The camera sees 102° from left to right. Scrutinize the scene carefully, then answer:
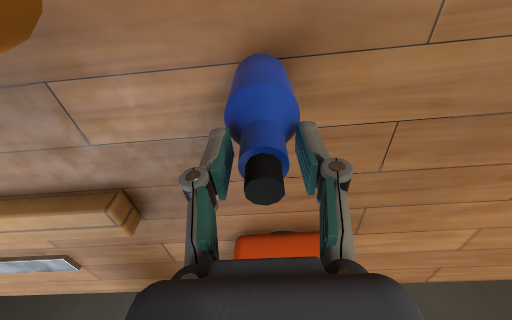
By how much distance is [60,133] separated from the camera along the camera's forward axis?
0.836 ft

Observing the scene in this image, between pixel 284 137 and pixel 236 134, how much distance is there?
3.2 centimetres

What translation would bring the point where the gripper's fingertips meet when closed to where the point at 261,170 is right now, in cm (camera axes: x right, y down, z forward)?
(-0.3, 1.1, -4.0)

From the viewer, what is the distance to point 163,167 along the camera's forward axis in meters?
0.29

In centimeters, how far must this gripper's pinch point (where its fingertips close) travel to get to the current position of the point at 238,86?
4.9

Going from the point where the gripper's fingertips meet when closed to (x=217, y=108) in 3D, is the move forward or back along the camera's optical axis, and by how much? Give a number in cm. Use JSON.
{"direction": "forward", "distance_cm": 9.7}

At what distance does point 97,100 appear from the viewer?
0.748 ft

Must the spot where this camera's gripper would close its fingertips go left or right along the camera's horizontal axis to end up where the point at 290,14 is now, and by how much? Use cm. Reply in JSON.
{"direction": "right", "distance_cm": 2.4}

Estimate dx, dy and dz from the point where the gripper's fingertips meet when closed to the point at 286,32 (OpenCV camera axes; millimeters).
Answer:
(22, -108, 51)

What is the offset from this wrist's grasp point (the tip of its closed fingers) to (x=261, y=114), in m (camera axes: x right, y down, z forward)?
(-0.002, -0.022, -0.010)

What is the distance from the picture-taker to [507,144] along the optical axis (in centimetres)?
26.2

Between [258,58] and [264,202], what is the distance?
136 mm

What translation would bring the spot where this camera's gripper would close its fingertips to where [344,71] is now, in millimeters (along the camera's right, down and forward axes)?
(83, -82, 72)

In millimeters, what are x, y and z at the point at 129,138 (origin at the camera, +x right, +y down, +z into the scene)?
(-157, -27, 259)

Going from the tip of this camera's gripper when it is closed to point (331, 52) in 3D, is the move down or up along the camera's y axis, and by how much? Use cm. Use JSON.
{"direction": "up", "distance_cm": 9.6}

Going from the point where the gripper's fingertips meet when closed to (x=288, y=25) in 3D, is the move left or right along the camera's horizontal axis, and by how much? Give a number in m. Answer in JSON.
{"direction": "right", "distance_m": 0.024}

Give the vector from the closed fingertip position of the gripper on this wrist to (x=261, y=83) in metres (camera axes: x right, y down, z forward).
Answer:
(-0.001, -0.044, -0.001)

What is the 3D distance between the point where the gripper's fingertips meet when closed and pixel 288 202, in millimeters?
218

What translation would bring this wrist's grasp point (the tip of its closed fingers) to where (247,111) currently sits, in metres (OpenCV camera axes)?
(-0.010, -0.024, -0.006)

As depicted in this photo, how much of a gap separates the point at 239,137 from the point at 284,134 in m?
0.03
